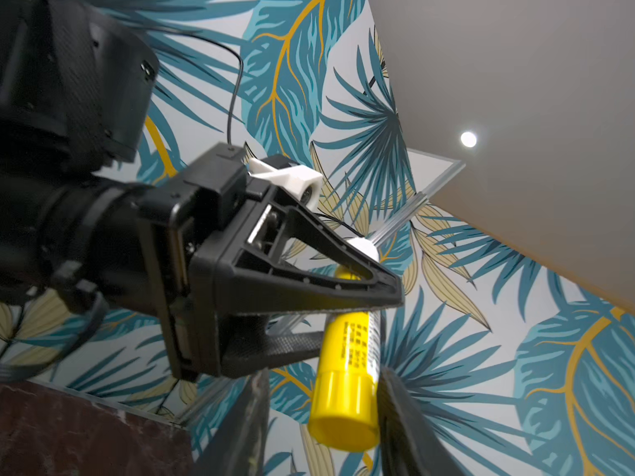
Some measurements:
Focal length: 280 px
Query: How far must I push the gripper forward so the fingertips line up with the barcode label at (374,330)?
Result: 1.0 in forward.
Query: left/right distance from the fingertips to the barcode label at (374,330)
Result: Maybe 0.8 in right.
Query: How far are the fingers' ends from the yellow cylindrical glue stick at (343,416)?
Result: Distance is 0.4 in.
